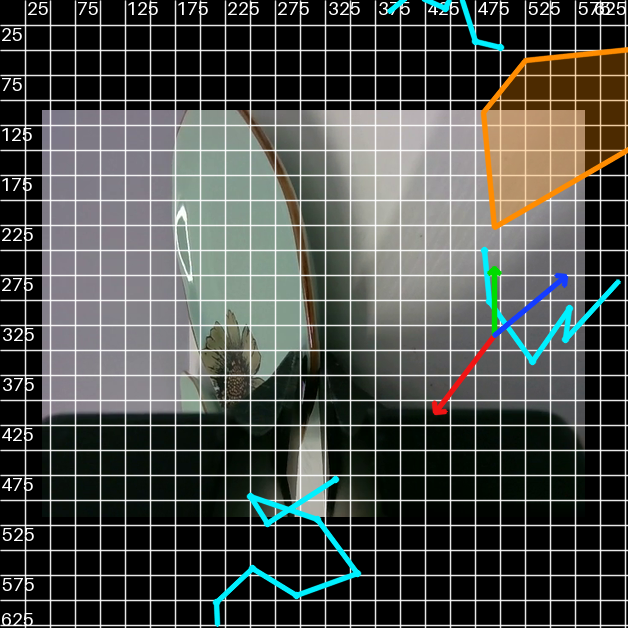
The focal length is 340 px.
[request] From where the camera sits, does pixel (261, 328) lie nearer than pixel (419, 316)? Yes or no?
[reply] no
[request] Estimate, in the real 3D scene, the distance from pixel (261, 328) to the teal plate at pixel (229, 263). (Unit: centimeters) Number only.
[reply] 5
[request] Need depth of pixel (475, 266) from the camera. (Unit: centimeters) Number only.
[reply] 8
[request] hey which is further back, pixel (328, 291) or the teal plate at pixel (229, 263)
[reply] teal plate at pixel (229, 263)
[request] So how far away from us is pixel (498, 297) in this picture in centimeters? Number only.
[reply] 8
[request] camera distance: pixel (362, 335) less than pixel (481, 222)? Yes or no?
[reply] no
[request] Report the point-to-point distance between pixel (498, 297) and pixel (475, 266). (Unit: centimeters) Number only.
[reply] 1
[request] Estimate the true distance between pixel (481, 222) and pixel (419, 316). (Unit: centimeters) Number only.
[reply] 3
